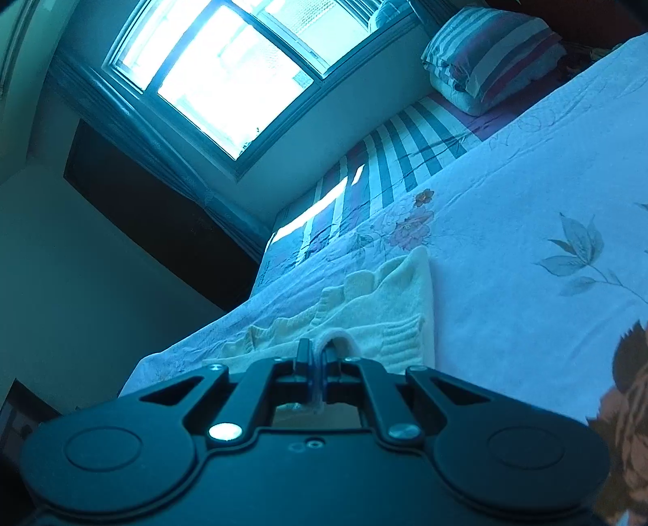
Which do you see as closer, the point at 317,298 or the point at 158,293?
the point at 317,298

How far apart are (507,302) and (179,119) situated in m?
2.200

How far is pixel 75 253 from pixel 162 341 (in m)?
1.125

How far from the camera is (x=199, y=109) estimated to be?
174.6 centimetres

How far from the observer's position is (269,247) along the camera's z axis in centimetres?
170.6

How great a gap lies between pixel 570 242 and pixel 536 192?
0.067 meters

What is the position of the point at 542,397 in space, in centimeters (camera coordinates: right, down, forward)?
(12.5, 6.7, 12.3)

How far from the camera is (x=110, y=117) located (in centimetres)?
151.2

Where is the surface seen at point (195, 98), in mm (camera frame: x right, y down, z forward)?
(-835, -1217, 1688)

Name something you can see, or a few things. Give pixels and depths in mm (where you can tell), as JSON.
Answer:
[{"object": "window", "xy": [227, 77]}, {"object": "folded-in sleeve", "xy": [401, 332], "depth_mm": 230}, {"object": "sweater", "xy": [389, 308], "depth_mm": 263}]

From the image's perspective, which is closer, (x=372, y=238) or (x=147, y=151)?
(x=372, y=238)

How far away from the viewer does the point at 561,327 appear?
0.444 ft

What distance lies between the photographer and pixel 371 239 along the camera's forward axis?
368mm

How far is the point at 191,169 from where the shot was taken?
1837mm

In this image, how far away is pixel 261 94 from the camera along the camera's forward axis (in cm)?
168.1

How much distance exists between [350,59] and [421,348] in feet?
5.740

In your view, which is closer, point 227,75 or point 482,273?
point 482,273

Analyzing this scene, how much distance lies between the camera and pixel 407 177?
1.023 metres
